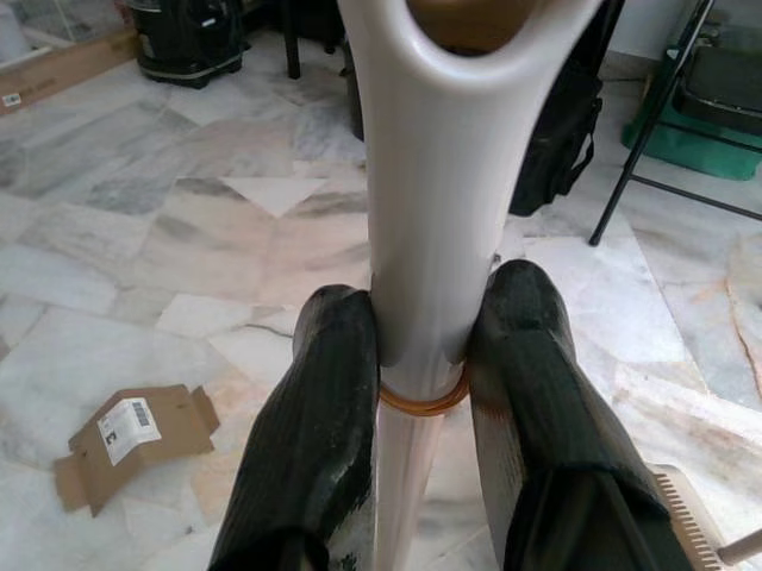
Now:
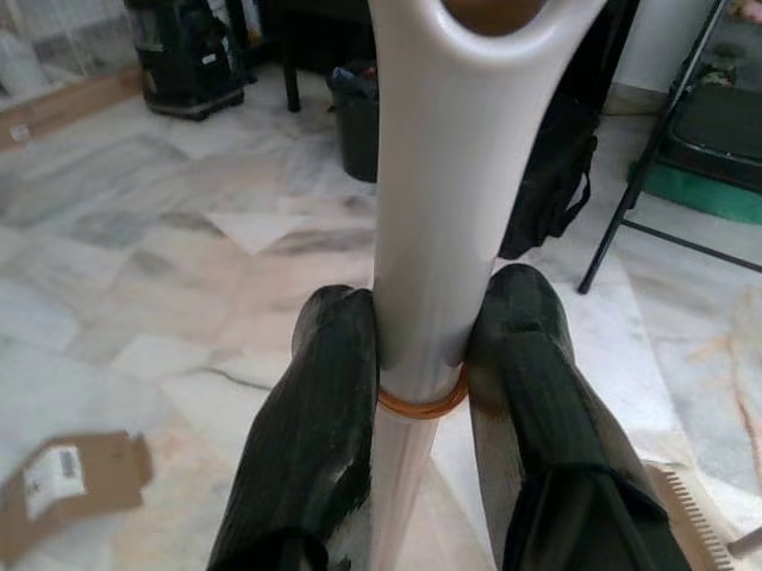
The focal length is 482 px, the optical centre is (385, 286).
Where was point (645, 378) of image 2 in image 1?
[657, 318]
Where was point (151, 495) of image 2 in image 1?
[220, 440]
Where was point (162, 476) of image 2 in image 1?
[227, 423]
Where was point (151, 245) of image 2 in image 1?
[174, 211]
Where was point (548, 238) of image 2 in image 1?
[557, 196]
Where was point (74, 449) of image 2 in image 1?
[143, 400]
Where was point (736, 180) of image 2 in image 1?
[741, 132]
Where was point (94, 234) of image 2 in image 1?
[113, 201]
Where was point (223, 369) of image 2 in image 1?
[268, 324]
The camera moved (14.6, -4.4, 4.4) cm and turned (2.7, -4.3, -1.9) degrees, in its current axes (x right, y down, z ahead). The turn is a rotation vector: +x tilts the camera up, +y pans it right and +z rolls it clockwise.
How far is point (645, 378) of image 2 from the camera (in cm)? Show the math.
Same point in image 1: (657, 318)
Lens distortion: small
With the camera's turn undone = (657, 318) rotated by (-2.7, 4.3, 1.9) degrees = (707, 353)
Disparity in x = 707 - 645 = 62 px
Pixels from centre = 707 - 385 = 322 px
Depth = (focal length * move right - pixels from centre * move ahead) / disparity = (482 * 14.6 - 322 * 4.4) / 62 = (7037.2 - 1416.8) / 62 = 5620.4 / 62 = 90.7 cm
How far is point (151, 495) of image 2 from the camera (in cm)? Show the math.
Same point in image 1: (220, 440)
Lens distortion: small
With the camera's turn undone = (220, 440) rotated by (-2.7, 4.3, 1.9) degrees = (252, 457)
Disparity in x = 252 - 151 = 101 px
Pixels from centre = 252 - 385 = -133 px
Depth = (focal length * move right - pixels from centre * move ahead) / disparity = (482 * 14.6 - (-133) * 4.4) / 101 = (7037.2 - (-585.2)) / 101 = 7622.4 / 101 = 75.5 cm
